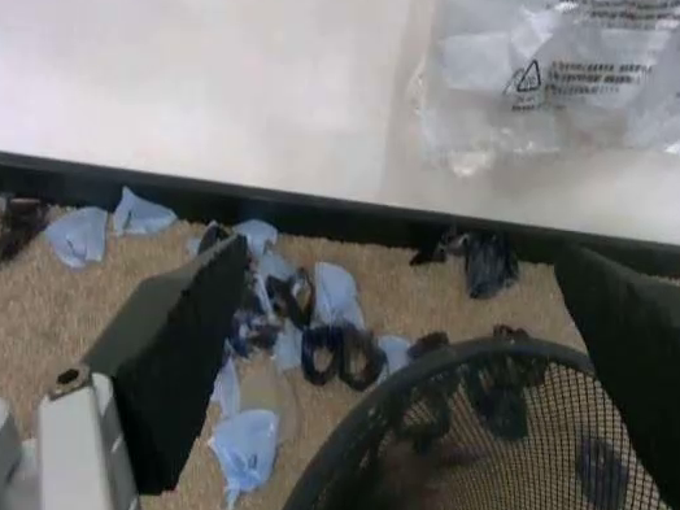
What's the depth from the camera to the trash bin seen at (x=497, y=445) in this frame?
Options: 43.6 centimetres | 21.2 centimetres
43.6 centimetres

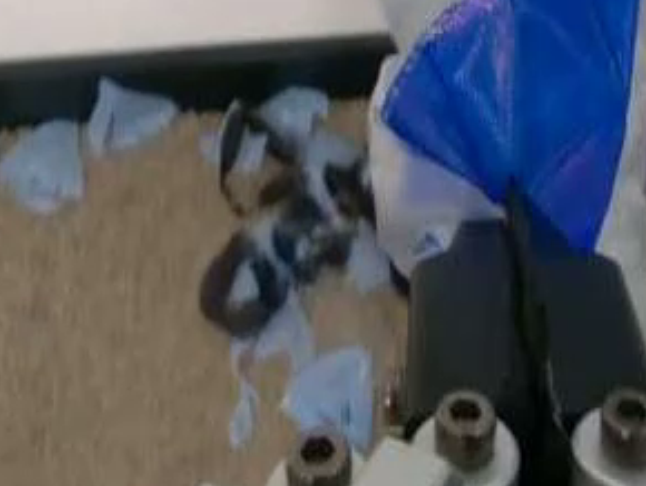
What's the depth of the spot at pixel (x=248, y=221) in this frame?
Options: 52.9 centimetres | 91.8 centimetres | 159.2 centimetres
52.9 centimetres

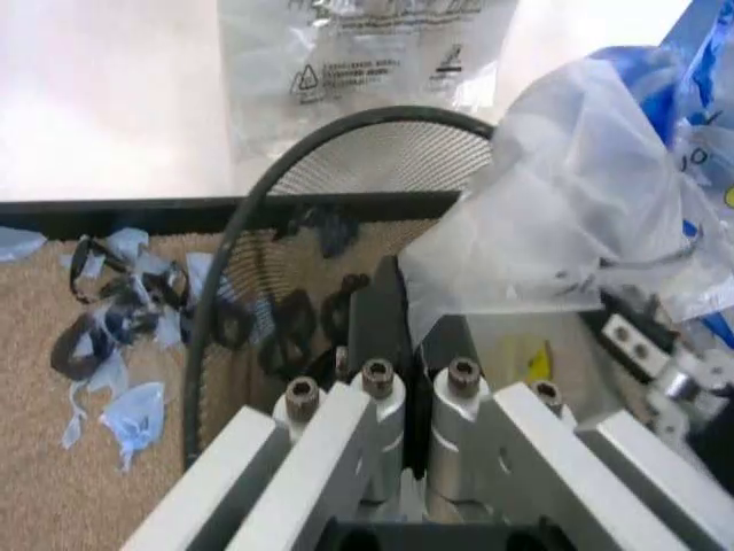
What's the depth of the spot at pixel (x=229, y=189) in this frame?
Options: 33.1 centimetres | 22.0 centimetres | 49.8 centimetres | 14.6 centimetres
49.8 centimetres

